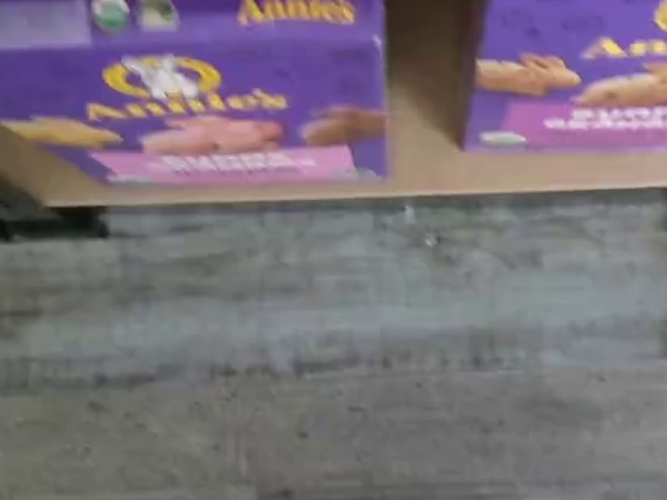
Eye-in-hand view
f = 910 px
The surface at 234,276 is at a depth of 0.527 m.
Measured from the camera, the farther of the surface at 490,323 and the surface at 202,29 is the surface at 490,323.
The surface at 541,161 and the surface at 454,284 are 0.097 m apart.
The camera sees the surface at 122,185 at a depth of 0.452 m.
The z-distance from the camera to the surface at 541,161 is 0.448 m.
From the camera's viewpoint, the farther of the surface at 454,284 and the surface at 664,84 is the surface at 454,284.
